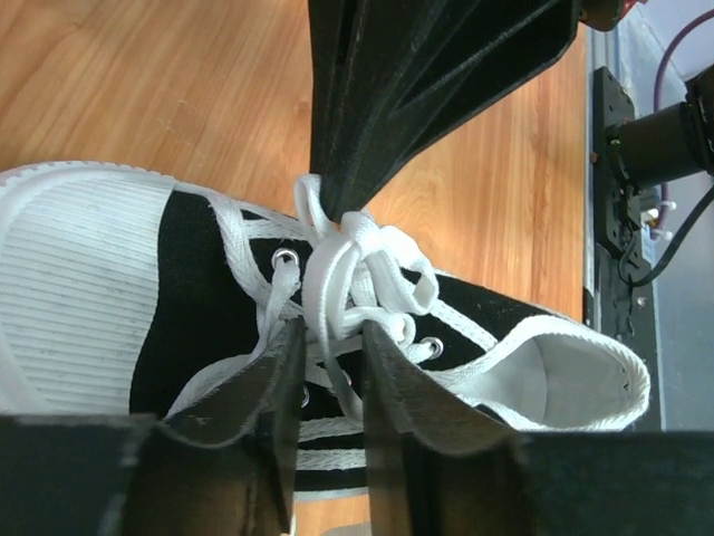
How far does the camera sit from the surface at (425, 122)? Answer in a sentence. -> The depth of the surface at (425, 122) is 136mm.
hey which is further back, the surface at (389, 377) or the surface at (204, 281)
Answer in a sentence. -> Comparing the surface at (204, 281) and the surface at (389, 377), the more distant object is the surface at (204, 281).
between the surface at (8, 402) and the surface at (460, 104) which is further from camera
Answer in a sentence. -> Looking at the surface at (8, 402) and the surface at (460, 104), the one further back is the surface at (460, 104).
